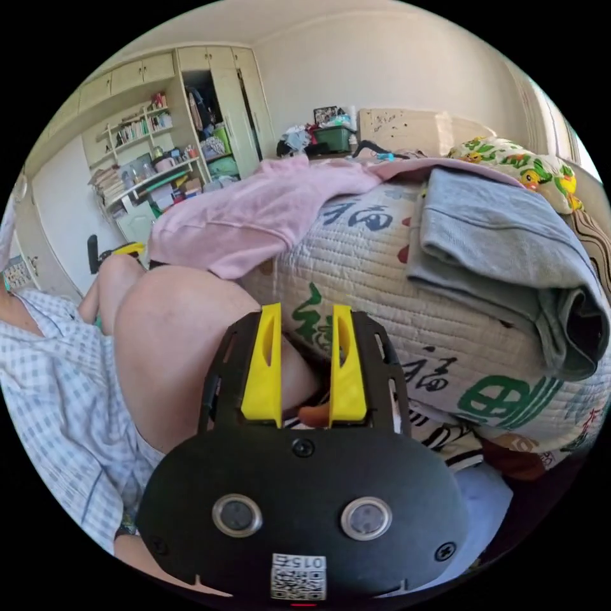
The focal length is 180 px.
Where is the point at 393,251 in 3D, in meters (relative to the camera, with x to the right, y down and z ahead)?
(0.091, -0.059, 0.166)

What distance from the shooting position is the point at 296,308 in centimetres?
22.8

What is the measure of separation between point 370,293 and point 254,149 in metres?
2.953

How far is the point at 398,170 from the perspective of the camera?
0.289 m

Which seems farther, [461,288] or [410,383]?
[410,383]

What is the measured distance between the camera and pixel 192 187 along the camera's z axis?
1.644 m

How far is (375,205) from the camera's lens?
219 millimetres

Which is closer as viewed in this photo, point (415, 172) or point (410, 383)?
point (410, 383)

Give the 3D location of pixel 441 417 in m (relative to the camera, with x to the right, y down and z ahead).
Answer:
(0.212, 0.164, 0.201)

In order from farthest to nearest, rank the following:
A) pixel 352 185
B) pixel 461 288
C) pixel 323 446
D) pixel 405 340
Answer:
pixel 352 185 > pixel 405 340 > pixel 461 288 > pixel 323 446

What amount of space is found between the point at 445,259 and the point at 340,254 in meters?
0.107

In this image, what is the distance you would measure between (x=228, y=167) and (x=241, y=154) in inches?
10.74

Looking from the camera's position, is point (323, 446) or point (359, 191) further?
point (359, 191)

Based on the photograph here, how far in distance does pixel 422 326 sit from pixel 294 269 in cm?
15.6

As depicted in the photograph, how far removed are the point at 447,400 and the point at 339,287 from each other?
18.2cm

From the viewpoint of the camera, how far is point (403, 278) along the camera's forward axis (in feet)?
0.506

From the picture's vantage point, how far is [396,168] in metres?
0.288

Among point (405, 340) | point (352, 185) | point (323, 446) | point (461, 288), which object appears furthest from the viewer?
point (352, 185)

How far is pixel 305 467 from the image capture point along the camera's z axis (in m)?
0.040

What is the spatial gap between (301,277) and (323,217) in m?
0.092

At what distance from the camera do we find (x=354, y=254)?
18.4cm

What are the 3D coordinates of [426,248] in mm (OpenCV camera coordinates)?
(103, -51, 126)

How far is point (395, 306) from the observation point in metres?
0.159
